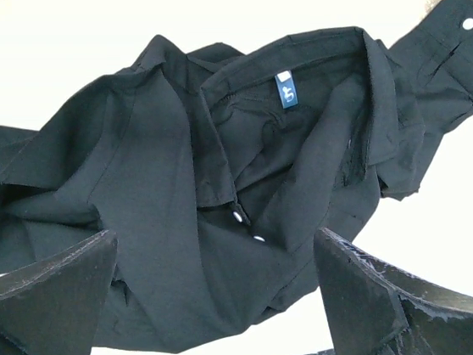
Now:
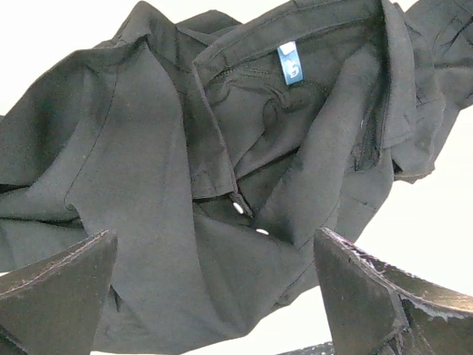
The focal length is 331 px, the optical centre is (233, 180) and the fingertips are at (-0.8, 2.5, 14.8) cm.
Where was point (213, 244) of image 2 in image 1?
[214, 247]
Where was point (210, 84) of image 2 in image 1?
[215, 106]
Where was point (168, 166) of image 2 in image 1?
[176, 176]
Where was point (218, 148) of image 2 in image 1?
[221, 162]
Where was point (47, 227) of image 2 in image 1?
[66, 229]
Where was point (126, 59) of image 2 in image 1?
[143, 83]
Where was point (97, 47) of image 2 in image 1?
[119, 72]
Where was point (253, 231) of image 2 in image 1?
[251, 237]
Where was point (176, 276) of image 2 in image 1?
[180, 273]
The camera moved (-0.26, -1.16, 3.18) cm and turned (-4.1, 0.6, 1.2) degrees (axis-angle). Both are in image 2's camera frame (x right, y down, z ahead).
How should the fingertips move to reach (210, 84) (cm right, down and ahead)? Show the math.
Same point in image 1: (215, 106)
Lens distortion: small
Without the rotation = (215, 106) rotated by (4.1, -0.6, -1.2) degrees = (209, 81)
Shift in y = 81 − 84 = -3 px, too small to triangulate
Depth ≈ 30.1 cm
Right of the camera = (x − centre x) × depth ÷ focal length = (210 − 233) × 30.1 ÷ 331 = -2.1 cm
Down from the camera = (y − centre y) × depth ÷ focal length = (84 − 180) × 30.1 ÷ 331 = -8.7 cm
From the fingertips = (right, down, depth) − fingertips = (-2.1, -8.7, 30.1) − (-0.8, 2.5, 14.8) = (-1.3, -11.2, 15.3) cm
Between the fingers? no
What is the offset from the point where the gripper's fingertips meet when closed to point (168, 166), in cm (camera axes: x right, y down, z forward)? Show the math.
Same point in image 1: (176, 176)
Lens distortion: small
Without the rotation = (176, 176) rotated by (4.1, -0.6, -1.2) degrees = (172, 153)
Shift in y = 153 − 166 = -13 px
Pixels from centre = 153 − 180 = -27 px
Depth = (focal length × move down − pixels from centre × move ahead) ÷ shift = (331 × (-1.16) − (-27) × 3.18) ÷ (-13) = (-383.96 − (-85.86)) ÷ (-13) = -298.1 ÷ (-13) = 22.9 cm
Right of the camera = (x − centre x) × depth ÷ focal length = (168 − 233) × 22.9 ÷ 331 = -4.5 cm
Down from the camera = (y − centre y) × depth ÷ focal length = (166 − 180) × 22.9 ÷ 331 = -1.0 cm
From the fingertips = (right, down, depth) − fingertips = (-4.5, -1.0, 22.9) − (-0.8, 2.5, 14.8) = (-3.7, -3.5, 8.1) cm
Between the fingers? no
